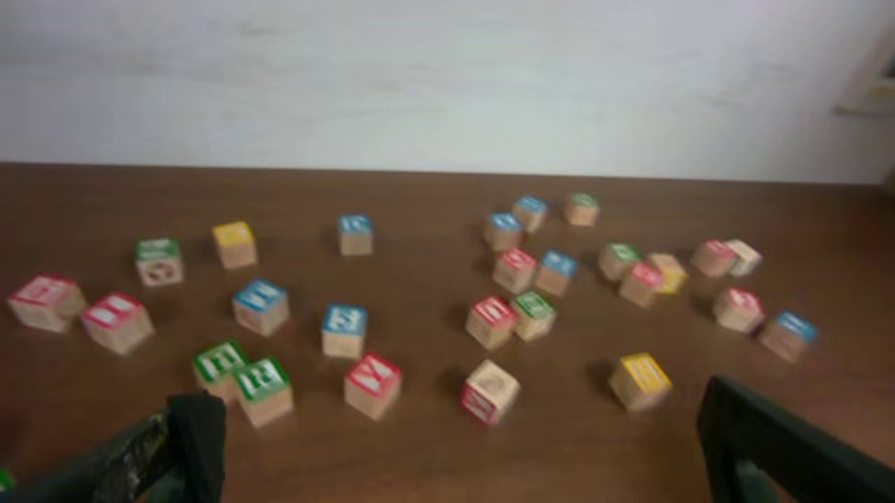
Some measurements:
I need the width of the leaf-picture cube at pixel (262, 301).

4.5 cm

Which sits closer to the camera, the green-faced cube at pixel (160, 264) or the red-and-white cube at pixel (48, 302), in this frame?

The red-and-white cube

